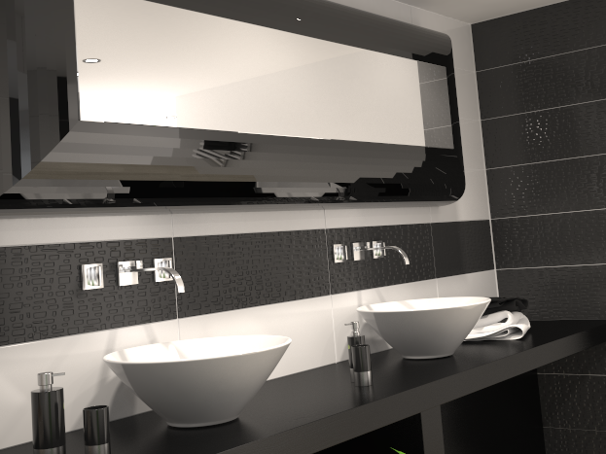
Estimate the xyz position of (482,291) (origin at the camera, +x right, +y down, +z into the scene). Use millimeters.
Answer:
(971, 343, 4681)

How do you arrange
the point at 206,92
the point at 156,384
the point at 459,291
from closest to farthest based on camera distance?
the point at 156,384 → the point at 206,92 → the point at 459,291

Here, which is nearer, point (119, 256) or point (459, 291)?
point (119, 256)

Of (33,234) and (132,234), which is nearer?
(33,234)

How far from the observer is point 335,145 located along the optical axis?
3.33 m

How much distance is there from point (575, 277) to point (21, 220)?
300 cm

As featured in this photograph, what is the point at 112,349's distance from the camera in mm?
2777

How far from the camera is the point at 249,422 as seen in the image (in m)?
2.55

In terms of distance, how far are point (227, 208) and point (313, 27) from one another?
795 mm

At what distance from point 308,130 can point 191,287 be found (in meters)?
0.72

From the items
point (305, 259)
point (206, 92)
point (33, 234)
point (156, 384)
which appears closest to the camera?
point (156, 384)

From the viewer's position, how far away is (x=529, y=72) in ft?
15.2

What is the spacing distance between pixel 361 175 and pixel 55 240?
1328 millimetres

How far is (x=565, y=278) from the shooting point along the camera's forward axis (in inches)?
179

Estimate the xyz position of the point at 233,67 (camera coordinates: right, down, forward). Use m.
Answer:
(-0.24, -0.54, 2.92)

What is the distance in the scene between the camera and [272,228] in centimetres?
340

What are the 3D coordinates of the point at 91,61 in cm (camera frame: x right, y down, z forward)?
(-61, -48, 246)

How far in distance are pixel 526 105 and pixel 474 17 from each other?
1.88ft

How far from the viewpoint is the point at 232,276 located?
10.5 feet

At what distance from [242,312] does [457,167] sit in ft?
4.62

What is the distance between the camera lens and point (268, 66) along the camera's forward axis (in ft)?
10.0

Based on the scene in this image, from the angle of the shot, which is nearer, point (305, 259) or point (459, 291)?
point (305, 259)

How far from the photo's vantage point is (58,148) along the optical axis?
7.78ft
